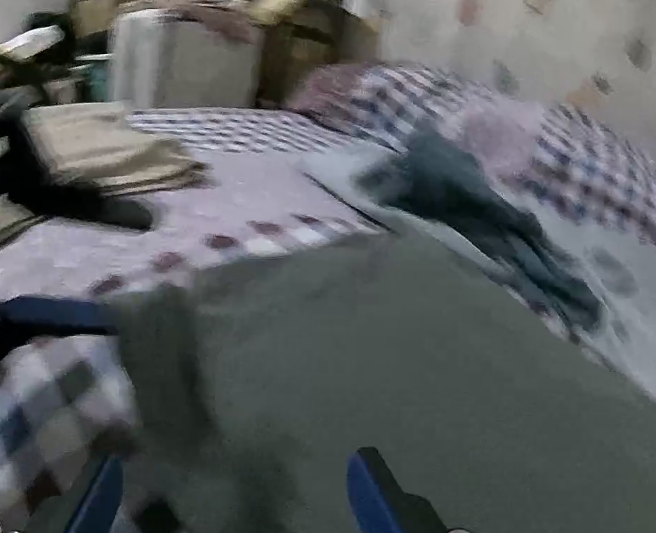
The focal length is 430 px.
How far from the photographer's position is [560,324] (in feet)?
1.252

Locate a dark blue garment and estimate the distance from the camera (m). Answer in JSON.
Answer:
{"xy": [476, 192], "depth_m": 0.450}

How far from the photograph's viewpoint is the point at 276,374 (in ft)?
0.670

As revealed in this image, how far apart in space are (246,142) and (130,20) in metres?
0.851

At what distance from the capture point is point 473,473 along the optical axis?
0.575 ft

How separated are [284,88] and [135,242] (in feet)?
4.312

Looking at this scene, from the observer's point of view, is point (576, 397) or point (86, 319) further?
point (576, 397)

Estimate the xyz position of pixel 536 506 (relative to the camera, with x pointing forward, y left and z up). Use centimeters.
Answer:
(16.2, -10.4, -10.3)

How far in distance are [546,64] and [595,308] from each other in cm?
107.9

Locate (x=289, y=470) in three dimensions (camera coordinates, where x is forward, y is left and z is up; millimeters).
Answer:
(163, 14, -83)

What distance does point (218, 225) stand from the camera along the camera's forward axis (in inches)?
13.55

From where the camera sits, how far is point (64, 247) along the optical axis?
28.5cm

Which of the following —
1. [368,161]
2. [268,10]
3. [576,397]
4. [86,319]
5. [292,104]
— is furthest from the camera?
[268,10]

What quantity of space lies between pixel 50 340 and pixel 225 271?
12.0 centimetres

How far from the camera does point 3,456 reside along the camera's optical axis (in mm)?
165

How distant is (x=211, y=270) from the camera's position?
261 mm

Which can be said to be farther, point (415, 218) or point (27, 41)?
point (27, 41)

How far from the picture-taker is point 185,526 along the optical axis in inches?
5.75
